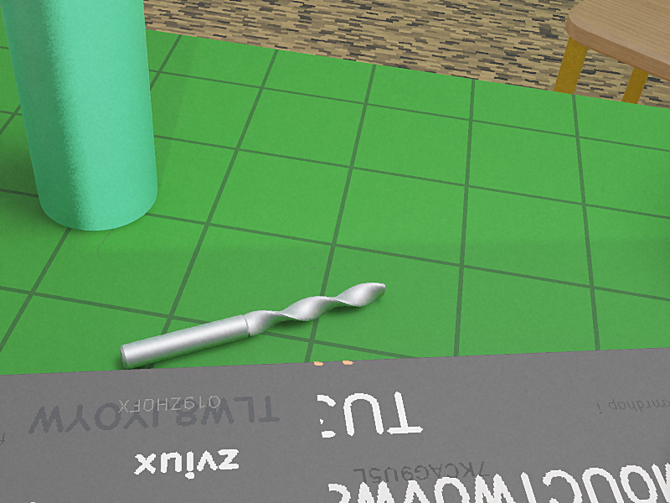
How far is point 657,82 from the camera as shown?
6.227ft

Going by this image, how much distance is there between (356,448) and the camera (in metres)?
0.154

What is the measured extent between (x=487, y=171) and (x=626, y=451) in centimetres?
13.6

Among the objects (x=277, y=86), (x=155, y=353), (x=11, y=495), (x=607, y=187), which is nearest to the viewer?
(x=11, y=495)

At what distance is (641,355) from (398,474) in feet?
0.198

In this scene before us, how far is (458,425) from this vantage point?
0.524ft

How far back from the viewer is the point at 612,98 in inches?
72.21

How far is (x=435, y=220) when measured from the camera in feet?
0.850

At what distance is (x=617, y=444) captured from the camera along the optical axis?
160 millimetres

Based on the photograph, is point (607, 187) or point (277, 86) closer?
point (607, 187)

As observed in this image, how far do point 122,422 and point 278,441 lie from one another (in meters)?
0.028

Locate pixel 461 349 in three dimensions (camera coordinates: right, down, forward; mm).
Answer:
(33, 25, 223)

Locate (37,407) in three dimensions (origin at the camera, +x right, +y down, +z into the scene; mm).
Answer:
(-54, 28, 155)

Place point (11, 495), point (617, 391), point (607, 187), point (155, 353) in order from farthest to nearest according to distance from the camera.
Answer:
1. point (607, 187)
2. point (155, 353)
3. point (617, 391)
4. point (11, 495)

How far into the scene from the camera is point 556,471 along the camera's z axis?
0.154m

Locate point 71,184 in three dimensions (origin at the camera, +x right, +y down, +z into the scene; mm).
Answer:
(-71, -18, 231)

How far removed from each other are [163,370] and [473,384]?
0.196ft

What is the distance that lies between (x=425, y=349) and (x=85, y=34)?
0.373ft

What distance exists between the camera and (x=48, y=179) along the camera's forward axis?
0.765 feet

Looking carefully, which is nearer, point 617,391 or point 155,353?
point 617,391

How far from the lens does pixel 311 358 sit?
21.6 cm

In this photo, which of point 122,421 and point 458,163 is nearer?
point 122,421
